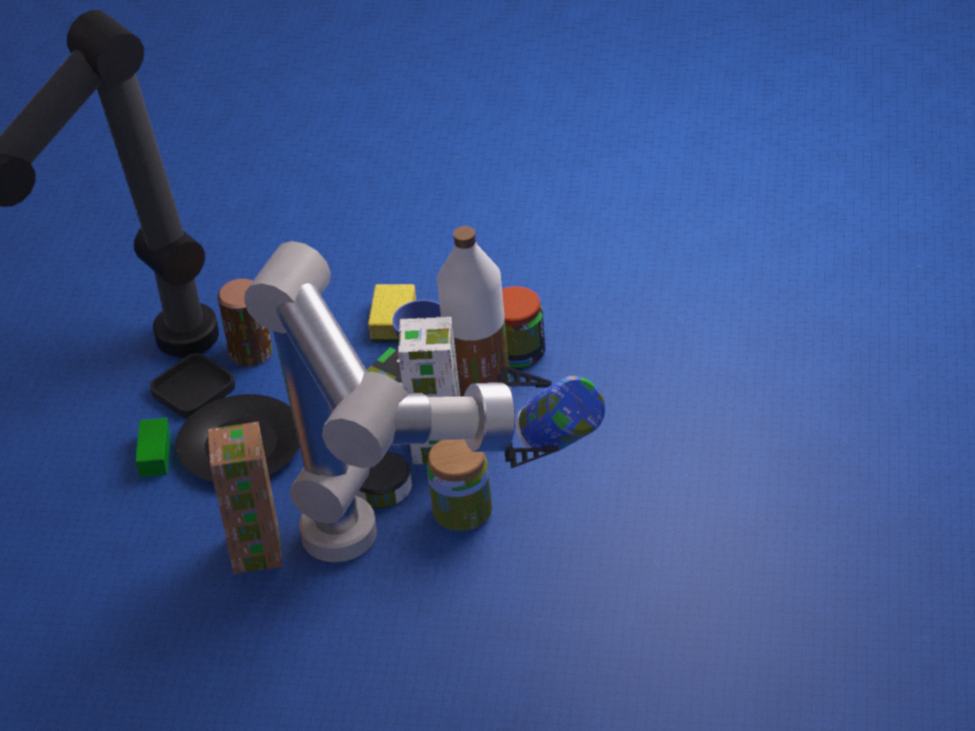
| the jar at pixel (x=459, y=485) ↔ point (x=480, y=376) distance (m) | 0.22 |
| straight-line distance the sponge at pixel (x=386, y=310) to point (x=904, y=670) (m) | 0.98 |
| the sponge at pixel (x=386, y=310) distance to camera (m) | 3.44 |
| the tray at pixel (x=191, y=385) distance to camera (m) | 3.40 |
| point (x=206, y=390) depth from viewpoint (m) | 3.39 |
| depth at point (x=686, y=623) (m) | 2.99 |
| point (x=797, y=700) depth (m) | 2.88 |
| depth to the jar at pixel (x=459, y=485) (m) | 3.08 |
